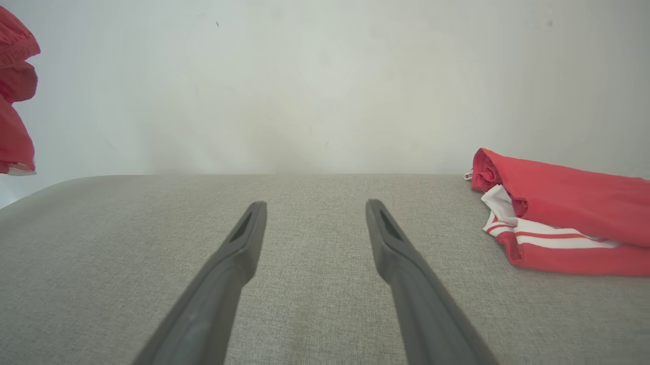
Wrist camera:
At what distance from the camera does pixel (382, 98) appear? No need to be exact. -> approx. 0.47 m
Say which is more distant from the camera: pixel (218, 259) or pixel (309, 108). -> pixel (309, 108)
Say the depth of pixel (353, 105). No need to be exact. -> approx. 0.49 m
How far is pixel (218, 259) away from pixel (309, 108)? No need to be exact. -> approx. 0.47 m
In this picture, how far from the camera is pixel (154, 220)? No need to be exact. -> approx. 0.30 m
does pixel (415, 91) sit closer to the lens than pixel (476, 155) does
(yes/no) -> no
